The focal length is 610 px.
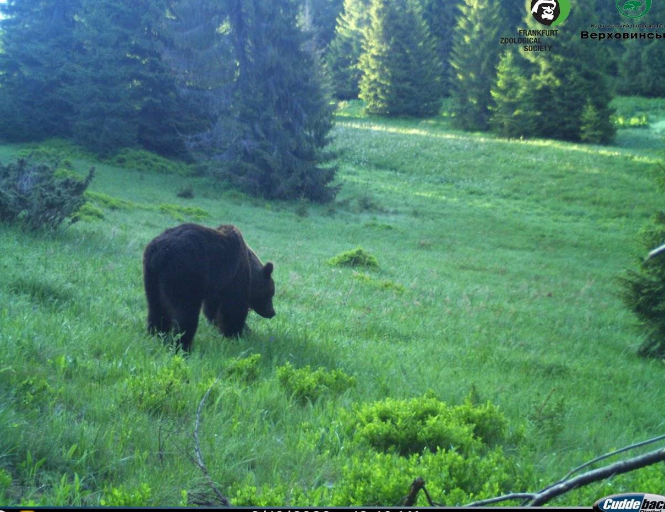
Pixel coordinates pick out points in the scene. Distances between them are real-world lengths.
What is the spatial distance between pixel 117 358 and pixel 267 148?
2337cm

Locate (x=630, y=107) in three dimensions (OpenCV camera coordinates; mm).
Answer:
(13906, -6960, 28246)

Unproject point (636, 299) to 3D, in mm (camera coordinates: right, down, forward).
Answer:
(5774, 832, 11512)

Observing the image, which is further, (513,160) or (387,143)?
(387,143)

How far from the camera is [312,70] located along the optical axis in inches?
1158

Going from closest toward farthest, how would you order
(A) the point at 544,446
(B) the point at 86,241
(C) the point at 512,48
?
(A) the point at 544,446 < (B) the point at 86,241 < (C) the point at 512,48

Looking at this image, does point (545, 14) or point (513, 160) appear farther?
point (513, 160)

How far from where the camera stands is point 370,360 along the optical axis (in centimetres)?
686

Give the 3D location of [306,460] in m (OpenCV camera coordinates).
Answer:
(-0.16, 1.32, 3.92)

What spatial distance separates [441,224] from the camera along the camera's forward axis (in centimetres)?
2483

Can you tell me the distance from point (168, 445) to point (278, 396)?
54.9 inches

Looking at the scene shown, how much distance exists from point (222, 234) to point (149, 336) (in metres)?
1.50

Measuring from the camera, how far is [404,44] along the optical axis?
38.9 meters

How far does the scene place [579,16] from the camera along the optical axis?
53.8 feet

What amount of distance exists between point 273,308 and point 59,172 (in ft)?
29.0

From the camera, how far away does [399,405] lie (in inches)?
183

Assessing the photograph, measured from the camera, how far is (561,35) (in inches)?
1008

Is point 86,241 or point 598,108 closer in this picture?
point 86,241

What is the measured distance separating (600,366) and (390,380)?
4.27 metres

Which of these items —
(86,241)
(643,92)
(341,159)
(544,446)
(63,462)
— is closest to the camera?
(63,462)

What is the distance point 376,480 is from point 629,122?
2996 cm

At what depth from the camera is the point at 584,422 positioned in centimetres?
563

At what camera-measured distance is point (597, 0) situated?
1522cm
